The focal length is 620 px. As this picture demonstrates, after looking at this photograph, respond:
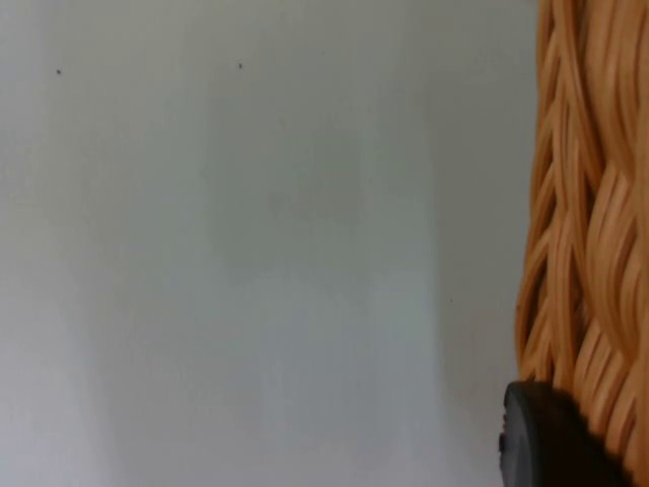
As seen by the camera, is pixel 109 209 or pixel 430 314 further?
pixel 430 314

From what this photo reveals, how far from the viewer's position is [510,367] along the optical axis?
263 millimetres

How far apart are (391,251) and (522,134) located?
0.241 ft

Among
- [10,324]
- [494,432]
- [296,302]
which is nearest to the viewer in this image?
[10,324]

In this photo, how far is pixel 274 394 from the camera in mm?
222

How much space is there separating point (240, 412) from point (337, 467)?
46 mm

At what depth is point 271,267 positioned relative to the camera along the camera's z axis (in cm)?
21.6

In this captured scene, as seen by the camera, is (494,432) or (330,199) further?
(494,432)

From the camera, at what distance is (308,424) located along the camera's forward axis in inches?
9.01

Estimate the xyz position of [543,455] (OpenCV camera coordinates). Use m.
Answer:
(0.039, 0.037, 0.115)

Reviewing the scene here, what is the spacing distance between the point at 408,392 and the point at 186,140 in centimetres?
12.7

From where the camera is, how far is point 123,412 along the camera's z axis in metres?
0.202

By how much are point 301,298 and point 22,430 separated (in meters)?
0.097

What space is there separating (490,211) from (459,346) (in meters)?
0.056

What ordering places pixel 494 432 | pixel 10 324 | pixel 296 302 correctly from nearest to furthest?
pixel 10 324
pixel 296 302
pixel 494 432

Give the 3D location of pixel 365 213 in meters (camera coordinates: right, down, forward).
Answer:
(0.014, -0.015, 0.228)

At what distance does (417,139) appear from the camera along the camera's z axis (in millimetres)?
233

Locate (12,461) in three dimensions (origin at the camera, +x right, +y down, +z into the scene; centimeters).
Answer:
(-9.6, 6.3, 19.1)

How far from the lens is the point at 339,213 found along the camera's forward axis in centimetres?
22.4

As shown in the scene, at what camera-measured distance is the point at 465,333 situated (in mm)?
252

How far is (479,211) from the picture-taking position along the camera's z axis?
247mm

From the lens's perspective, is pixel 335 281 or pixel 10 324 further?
pixel 335 281

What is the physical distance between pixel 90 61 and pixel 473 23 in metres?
0.137
